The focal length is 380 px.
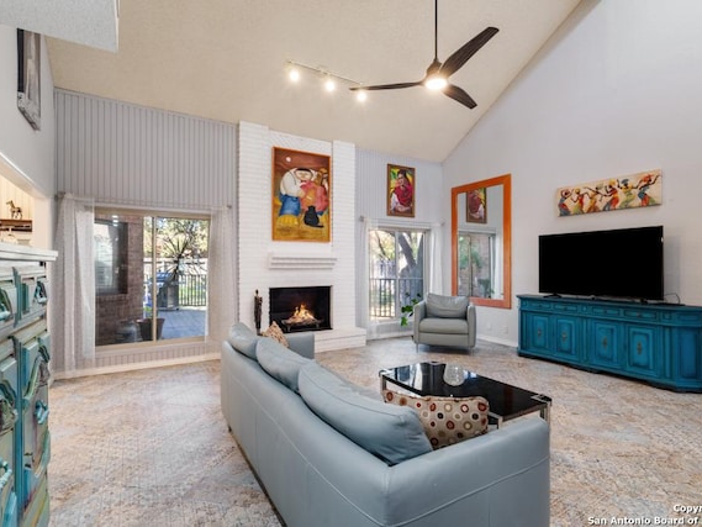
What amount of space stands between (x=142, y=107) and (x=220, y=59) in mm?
1182

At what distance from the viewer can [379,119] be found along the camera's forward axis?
596 centimetres

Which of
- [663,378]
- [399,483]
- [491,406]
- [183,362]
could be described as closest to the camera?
[399,483]

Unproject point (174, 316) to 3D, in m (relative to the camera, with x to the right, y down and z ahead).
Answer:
(-2.39, 0.72, 5.22)

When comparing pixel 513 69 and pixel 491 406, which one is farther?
pixel 513 69

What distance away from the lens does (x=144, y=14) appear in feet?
12.8

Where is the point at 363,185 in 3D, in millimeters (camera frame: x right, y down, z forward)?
(213, -1316, 6458)

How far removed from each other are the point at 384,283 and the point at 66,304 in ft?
14.9

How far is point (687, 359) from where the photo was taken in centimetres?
374

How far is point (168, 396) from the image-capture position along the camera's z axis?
3.74m

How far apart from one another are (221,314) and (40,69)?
10.3ft

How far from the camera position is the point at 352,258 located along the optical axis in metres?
6.29

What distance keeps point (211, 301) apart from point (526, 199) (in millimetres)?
4794

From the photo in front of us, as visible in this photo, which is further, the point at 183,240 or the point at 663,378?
the point at 183,240

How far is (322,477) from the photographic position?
1.39 metres

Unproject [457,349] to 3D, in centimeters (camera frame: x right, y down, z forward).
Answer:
(159, 129, 567)

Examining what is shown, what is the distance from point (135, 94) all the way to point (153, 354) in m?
3.19

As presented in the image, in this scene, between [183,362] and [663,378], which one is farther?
[183,362]

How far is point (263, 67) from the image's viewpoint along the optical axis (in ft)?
15.4

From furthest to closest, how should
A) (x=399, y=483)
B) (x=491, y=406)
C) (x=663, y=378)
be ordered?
(x=663, y=378) → (x=491, y=406) → (x=399, y=483)

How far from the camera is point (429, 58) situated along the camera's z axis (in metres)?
5.04

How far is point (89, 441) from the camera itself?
283 centimetres

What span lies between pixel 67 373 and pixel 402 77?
18.1 ft
